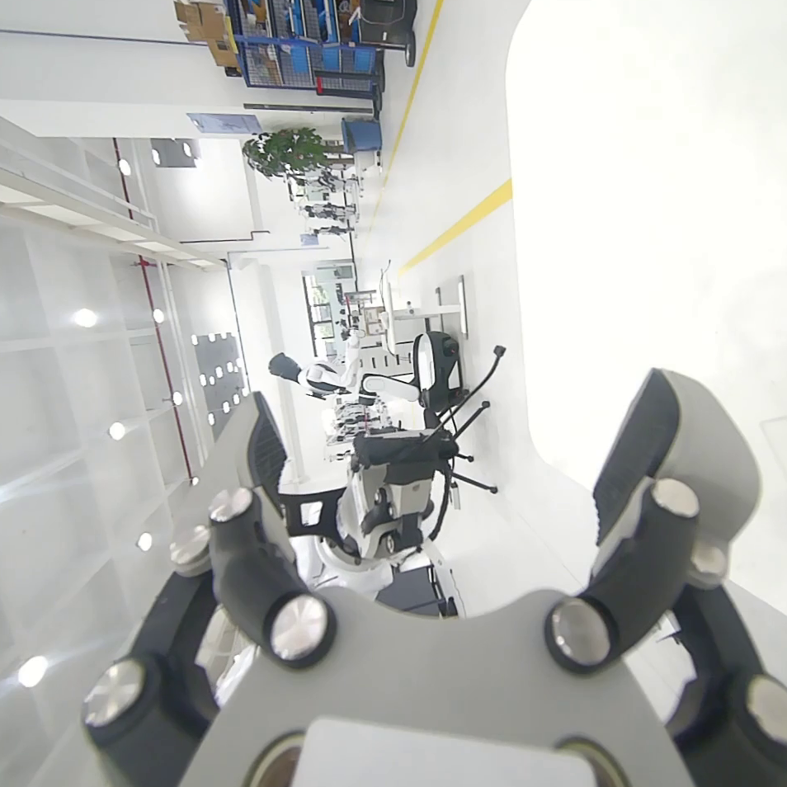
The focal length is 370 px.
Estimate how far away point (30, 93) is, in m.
3.85
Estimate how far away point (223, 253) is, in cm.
642.2
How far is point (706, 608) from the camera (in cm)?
6.9
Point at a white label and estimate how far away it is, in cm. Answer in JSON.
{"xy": [362, 776], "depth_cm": 4.1}
